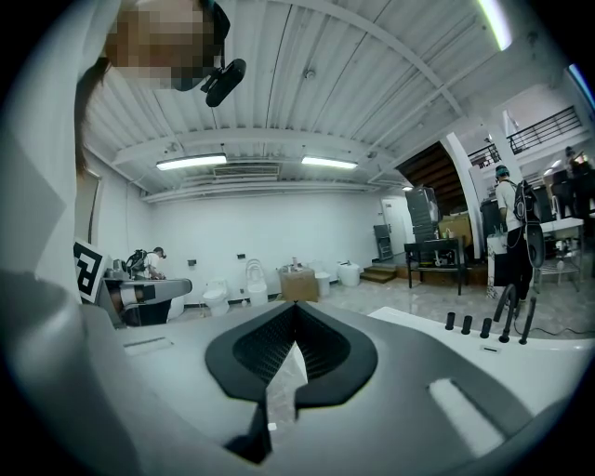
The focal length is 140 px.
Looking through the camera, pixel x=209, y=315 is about 2.117 m away.
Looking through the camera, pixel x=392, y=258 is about 3.754 m away.
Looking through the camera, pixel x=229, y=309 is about 2.455 m away.
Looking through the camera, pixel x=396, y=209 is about 4.535 m away.
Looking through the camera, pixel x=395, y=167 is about 2.884 m away.
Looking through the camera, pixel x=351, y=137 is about 2.113 m away.
